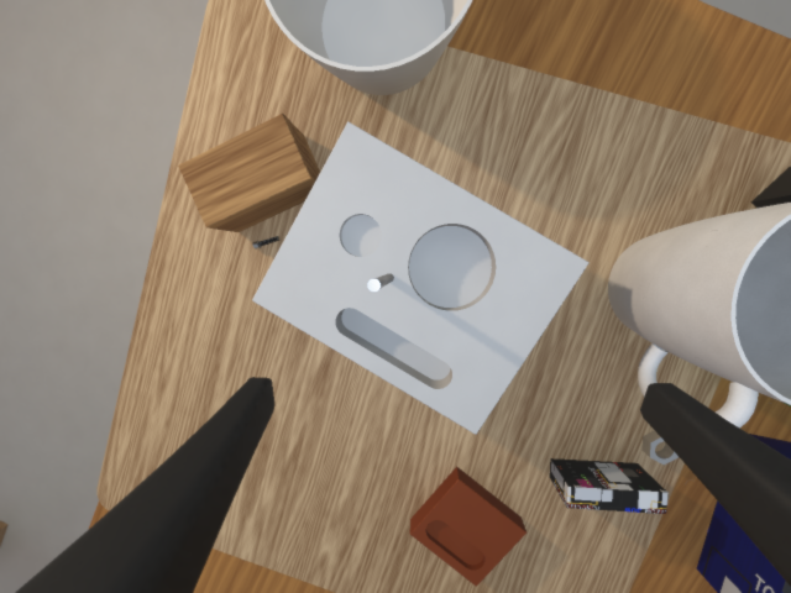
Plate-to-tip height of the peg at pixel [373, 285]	0.07 metres
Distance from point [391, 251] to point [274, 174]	0.09 metres
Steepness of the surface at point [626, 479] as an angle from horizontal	90°
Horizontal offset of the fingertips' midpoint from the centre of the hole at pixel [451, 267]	0.03 metres
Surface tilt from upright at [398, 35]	90°
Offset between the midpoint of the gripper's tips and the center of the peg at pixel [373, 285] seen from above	0.04 metres
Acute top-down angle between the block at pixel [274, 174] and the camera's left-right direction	23°
